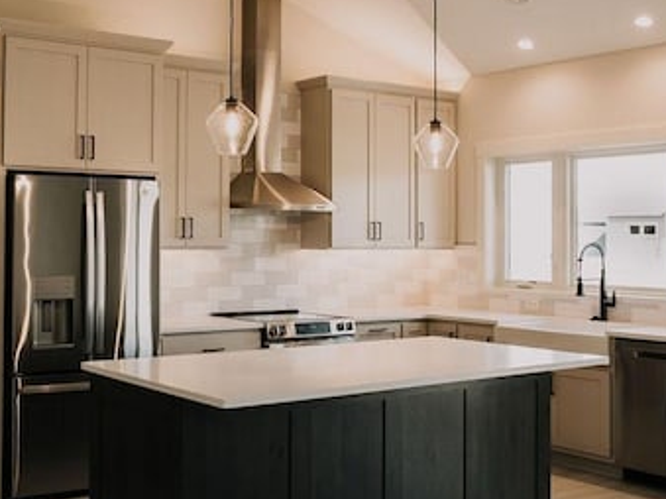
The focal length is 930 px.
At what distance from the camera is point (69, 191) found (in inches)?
203

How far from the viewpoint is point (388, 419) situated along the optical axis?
4.02 meters

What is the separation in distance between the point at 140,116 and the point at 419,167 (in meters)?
2.62

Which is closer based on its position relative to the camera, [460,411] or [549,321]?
[460,411]

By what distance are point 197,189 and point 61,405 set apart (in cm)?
170

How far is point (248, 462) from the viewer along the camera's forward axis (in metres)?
3.55

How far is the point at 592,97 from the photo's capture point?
661 centimetres

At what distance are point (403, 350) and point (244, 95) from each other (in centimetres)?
260

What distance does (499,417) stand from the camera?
4.50 metres

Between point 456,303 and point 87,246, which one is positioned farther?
point 456,303

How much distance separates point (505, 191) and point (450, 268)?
2.45 feet

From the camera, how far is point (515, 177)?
7403mm

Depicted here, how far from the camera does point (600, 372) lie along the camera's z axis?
5.94m

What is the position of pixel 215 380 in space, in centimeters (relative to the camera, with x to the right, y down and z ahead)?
(-45, 50, 352)

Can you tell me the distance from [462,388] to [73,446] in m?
2.25

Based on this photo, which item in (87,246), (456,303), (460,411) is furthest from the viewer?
(456,303)

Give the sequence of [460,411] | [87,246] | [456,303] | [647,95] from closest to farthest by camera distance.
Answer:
[460,411] → [87,246] → [647,95] → [456,303]

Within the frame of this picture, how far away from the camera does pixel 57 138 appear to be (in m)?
5.12

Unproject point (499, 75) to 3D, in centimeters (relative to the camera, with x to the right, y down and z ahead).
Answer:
(127, -133, 723)

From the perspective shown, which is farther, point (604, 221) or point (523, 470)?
point (604, 221)

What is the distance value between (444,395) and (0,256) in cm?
247

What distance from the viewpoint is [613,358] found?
587cm

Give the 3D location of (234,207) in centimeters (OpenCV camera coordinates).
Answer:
(-67, -29, 629)
